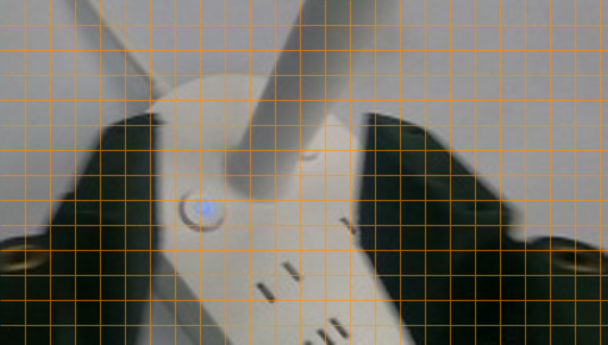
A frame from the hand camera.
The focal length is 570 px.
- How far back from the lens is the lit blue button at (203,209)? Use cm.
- 20.3 centimeters.
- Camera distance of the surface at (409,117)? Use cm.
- 30.8 centimeters.
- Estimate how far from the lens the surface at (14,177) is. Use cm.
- 21.7 centimeters.
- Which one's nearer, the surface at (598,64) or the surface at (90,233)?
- The surface at (90,233).
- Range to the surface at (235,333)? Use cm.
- 18.8 centimeters.
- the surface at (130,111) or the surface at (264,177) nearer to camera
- The surface at (264,177).
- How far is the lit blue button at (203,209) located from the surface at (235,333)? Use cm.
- 4.3 centimeters.
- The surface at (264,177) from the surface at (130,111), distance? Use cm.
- 8.5 centimeters.
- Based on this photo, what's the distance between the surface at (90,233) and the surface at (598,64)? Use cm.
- 38.5 centimeters.
